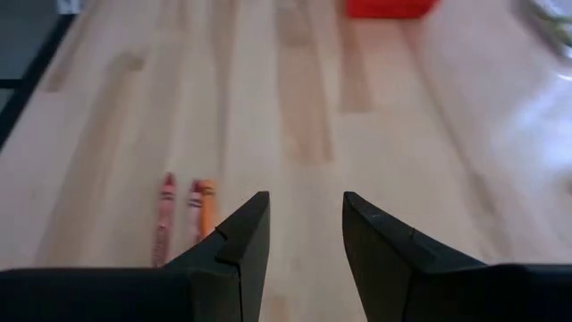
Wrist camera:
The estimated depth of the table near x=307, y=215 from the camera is 20.4 cm.
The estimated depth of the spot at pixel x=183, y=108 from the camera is 25.7 cm.
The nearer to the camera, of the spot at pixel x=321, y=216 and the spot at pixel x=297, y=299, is the spot at pixel x=297, y=299.
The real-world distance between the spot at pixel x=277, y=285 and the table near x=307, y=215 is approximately 5.0 cm.
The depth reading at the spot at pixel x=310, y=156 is 23.0 cm.
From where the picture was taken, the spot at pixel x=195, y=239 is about 19.5 cm away.
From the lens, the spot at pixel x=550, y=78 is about 27.1 cm away.
